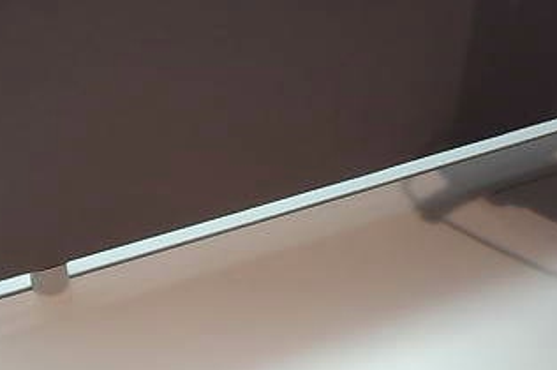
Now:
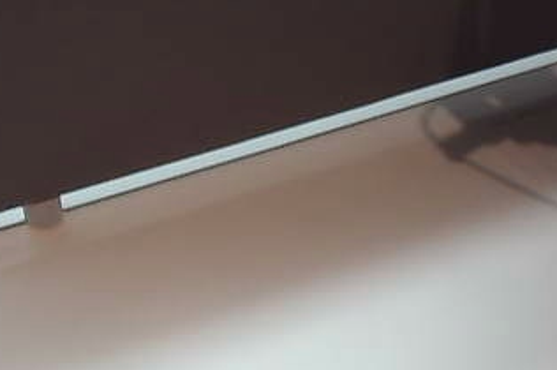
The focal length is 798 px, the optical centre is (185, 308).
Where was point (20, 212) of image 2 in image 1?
[26, 278]
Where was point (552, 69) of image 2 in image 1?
[544, 142]
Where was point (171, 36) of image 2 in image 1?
[174, 111]
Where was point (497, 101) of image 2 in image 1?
[484, 173]
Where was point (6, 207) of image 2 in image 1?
[12, 273]
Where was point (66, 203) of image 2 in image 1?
[71, 270]
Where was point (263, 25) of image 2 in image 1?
[262, 101]
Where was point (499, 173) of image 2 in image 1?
[495, 242]
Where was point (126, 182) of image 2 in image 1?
[129, 250]
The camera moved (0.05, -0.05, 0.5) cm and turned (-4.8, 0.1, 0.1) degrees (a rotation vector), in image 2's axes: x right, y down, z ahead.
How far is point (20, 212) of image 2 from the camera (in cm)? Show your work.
Match in image 1: (26, 278)
Lens distortion: small
With the camera's turn undone = (26, 278) rotated by (4.8, -0.1, -0.1) degrees = (23, 211)
Disparity in x = 23 - 20 = 3 px, too small to triangulate
Depth by eye ≈ 50.1 cm
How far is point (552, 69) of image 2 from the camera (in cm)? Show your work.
Match in image 1: (544, 142)
Lens distortion: small
With the camera's turn undone = (544, 142) rotated by (4.8, -0.1, -0.1) degrees = (550, 70)
Disparity in x = 550 - 552 = -2 px, too small to triangulate
Depth by eye ≈ 62.0 cm
